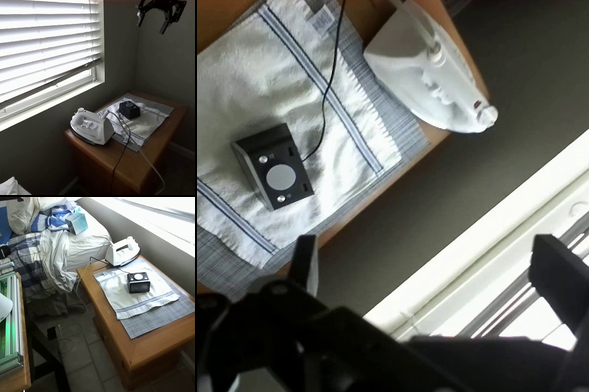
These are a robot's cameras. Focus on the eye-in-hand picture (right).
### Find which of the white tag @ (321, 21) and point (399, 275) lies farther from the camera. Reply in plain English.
Point (399, 275), I'd say.

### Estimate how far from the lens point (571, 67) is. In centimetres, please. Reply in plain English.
Close to 73.9 cm.

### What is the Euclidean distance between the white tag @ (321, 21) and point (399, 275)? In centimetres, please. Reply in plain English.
That's roughly 39.5 cm.

